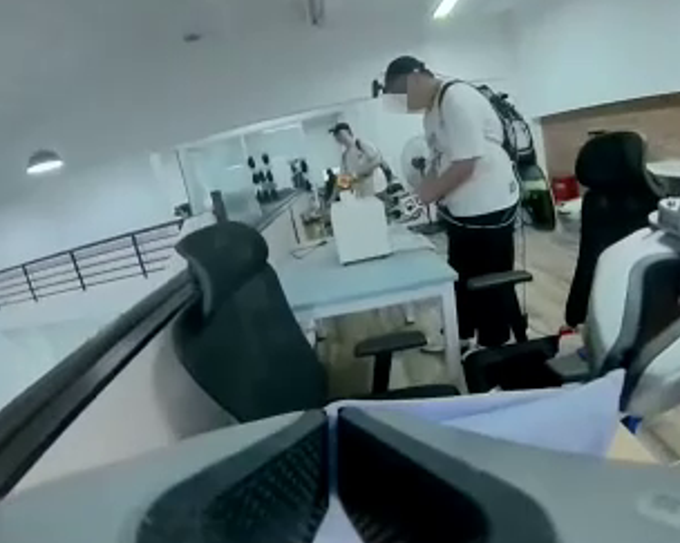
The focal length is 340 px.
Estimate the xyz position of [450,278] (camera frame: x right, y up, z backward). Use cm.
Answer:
(42.0, -2.8, -125.4)

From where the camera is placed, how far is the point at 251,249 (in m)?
0.86

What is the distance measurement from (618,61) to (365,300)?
4.12 m

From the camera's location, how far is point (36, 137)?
4.00 meters

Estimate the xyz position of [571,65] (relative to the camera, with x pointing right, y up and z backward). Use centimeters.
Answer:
(298.2, 256.5, -339.2)

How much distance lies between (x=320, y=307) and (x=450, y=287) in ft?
1.65

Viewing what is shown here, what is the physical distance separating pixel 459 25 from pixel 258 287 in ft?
17.50

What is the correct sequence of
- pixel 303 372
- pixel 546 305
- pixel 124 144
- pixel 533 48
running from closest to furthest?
pixel 303 372 → pixel 546 305 → pixel 533 48 → pixel 124 144

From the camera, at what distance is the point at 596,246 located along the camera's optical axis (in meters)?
1.00

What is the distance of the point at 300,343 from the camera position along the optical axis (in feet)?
3.39

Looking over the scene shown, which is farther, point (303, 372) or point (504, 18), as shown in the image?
point (504, 18)

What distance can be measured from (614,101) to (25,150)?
8330mm

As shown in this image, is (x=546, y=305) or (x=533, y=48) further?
(x=533, y=48)

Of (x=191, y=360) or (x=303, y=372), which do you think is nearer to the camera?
(x=191, y=360)

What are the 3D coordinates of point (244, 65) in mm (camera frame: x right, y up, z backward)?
(-1374, 2999, -4299)

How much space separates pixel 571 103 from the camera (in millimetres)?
3634

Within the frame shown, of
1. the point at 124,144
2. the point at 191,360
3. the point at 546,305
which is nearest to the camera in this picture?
the point at 191,360

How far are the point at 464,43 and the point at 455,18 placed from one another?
0.40 meters

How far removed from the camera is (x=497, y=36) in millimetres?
4219

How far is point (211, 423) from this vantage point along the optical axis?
76.3 cm

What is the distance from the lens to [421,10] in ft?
13.43

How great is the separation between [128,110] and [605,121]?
6.52 meters

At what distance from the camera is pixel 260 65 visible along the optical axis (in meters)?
4.34
